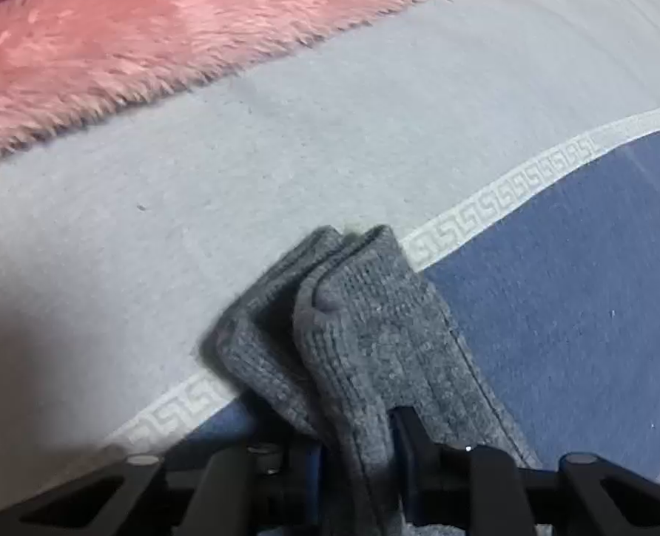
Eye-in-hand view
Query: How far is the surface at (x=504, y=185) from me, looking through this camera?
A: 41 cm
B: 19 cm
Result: B
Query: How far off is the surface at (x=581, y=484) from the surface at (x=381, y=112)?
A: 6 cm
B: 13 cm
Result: B
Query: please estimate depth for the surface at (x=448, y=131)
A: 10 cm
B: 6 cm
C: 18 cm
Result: C
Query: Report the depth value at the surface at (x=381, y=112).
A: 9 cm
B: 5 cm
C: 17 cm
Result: C
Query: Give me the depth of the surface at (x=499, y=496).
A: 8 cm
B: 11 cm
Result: A
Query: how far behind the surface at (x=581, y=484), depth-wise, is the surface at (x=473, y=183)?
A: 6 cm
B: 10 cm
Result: B
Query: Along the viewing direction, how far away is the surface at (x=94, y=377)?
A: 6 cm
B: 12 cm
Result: B
